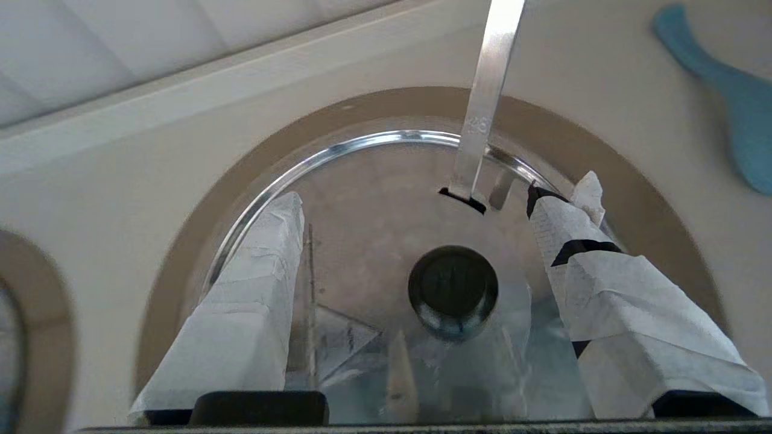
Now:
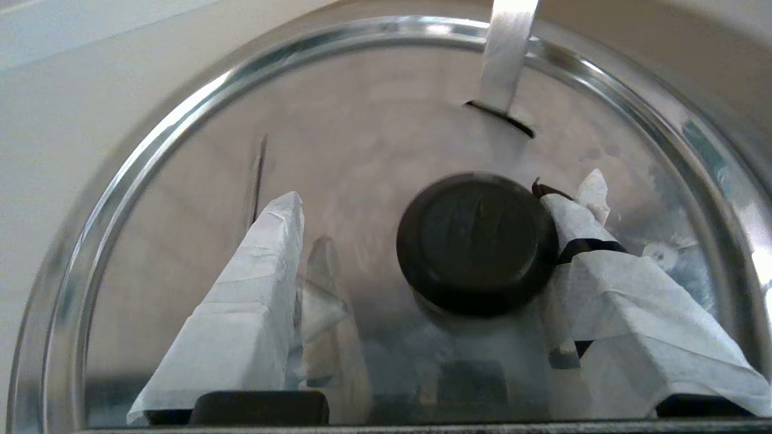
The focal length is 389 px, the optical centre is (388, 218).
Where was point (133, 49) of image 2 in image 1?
[187, 134]
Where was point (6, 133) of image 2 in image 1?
[99, 199]
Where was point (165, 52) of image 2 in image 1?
[211, 138]
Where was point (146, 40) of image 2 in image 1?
[196, 127]
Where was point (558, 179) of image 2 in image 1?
[478, 238]
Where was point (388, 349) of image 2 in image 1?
[370, 349]
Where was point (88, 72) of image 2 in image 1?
[155, 152]
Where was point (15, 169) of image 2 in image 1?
[110, 227]
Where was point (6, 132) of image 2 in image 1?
[99, 199]
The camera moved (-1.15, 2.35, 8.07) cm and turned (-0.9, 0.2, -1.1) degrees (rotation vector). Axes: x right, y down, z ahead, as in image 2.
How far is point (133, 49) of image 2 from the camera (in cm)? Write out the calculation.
Same point in image 1: (187, 134)
Lens distortion: small
Corrected for the turn = (187, 134) rotated by (0.9, -0.2, 1.1) degrees = (186, 124)
Disparity in y = 124 - 49 = 75 px
Pixels from centre = 124 - 218 = -94 px
Depth = (focal length * move down - pixels from centre * move ahead) / disparity = (389 * 2.35 - (-94) * 8.07) / 75 = (914.15 - (-758.58)) / 75 = 1672.73 / 75 = 22.3 cm
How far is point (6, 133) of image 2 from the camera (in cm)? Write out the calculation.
Same point in image 1: (99, 199)
Lens distortion: small
Corrected for the turn = (99, 199) rotated by (0.9, -0.2, 1.1) degrees = (97, 187)
Disparity in x = 97 - 6 = 91 px
Pixels from centre = 97 - 388 = -291 px
Depth = (focal length * move right - pixels from centre * move ahead) / disparity = (389 * (-1.15) - (-291) * 8.07) / 91 = (-447.35 - (-2348.37)) / 91 = 1901.02 / 91 = 20.9 cm
